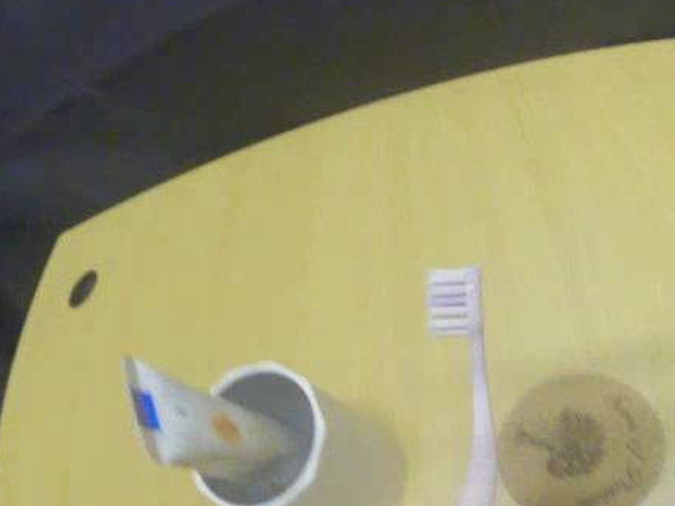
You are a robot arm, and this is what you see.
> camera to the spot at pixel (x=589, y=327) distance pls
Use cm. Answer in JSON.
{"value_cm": 27.5}
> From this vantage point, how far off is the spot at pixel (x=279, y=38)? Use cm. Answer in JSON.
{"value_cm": 49.7}
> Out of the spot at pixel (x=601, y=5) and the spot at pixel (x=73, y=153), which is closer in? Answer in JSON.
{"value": "spot at pixel (x=601, y=5)"}
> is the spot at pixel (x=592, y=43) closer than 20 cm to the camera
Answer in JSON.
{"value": false}
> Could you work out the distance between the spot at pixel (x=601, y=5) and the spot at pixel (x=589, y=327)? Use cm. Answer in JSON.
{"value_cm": 37.8}
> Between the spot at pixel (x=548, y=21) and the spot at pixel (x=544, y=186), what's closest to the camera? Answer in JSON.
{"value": "spot at pixel (x=544, y=186)"}
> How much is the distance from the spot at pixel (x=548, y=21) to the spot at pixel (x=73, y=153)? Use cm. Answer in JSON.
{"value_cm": 64.6}
